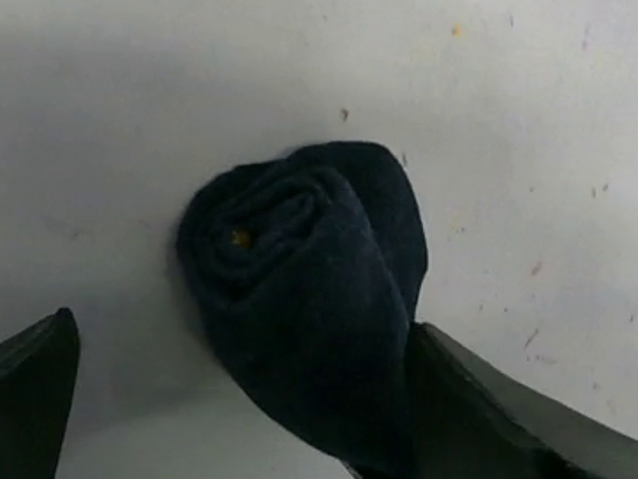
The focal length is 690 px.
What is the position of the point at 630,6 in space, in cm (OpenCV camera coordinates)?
(10.4, -7.8, 23.9)

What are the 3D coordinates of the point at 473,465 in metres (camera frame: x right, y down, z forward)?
(0.023, 0.034, 0.104)

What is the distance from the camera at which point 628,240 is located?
276 mm

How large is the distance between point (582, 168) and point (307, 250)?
136 mm

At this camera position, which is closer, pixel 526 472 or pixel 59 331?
pixel 526 472

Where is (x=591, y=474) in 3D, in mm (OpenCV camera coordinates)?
(28, 24, 72)

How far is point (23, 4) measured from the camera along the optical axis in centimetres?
13.3

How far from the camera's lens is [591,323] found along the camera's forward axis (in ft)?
0.909

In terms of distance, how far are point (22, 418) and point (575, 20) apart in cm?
20.0

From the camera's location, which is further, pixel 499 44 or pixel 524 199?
pixel 524 199

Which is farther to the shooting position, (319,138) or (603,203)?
(603,203)

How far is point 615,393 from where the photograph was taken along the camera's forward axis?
0.302m

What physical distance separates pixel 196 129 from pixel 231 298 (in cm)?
4.0

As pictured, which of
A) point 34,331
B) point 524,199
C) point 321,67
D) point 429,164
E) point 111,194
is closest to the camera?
point 34,331

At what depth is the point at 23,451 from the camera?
11.4 centimetres

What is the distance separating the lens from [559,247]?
0.252 metres

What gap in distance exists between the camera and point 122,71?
14.7 centimetres

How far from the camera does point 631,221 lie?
27.4 cm

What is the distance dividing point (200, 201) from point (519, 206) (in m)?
0.117

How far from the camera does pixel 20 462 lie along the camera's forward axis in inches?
4.41

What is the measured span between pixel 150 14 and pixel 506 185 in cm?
12.9

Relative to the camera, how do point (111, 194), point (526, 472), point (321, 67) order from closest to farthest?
point (526, 472)
point (111, 194)
point (321, 67)

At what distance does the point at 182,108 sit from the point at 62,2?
3.4 centimetres
